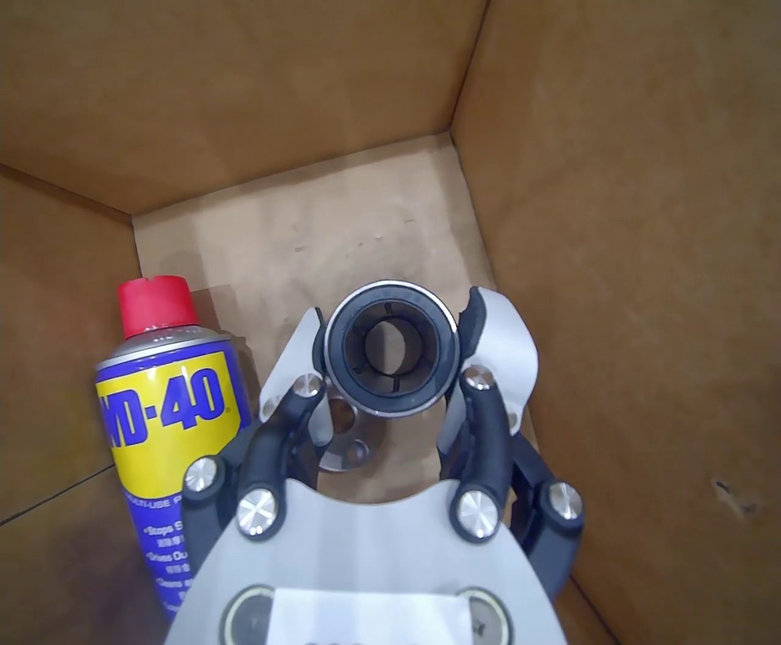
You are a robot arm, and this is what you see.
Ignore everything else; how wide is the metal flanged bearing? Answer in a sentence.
My estimate is 0.049 metres.
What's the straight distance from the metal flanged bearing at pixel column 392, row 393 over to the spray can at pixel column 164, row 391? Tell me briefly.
Looks like 0.098 metres.
